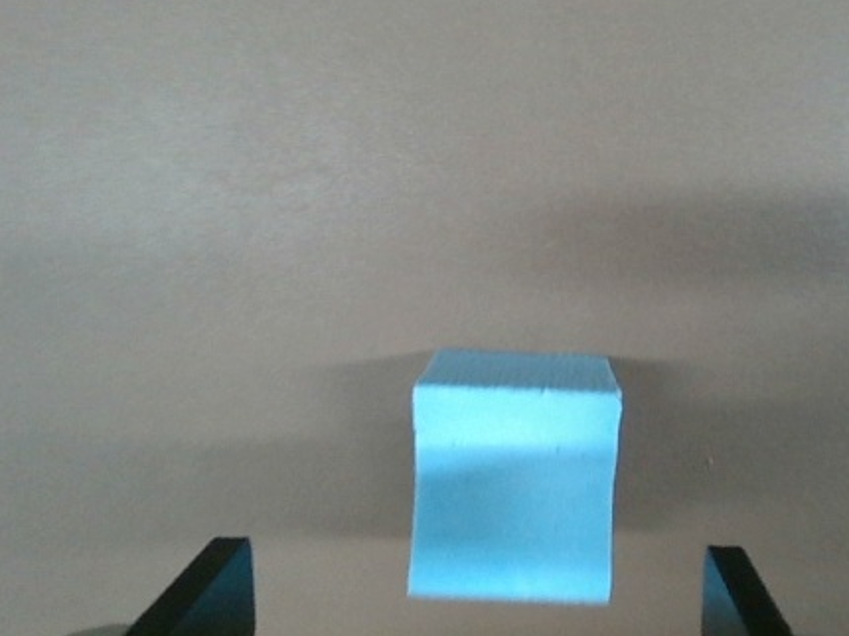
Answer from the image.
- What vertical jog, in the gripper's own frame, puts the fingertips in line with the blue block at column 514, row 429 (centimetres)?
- up: 2.3cm
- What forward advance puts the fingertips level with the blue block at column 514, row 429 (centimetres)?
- ~4.6cm
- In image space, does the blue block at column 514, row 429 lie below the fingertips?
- no
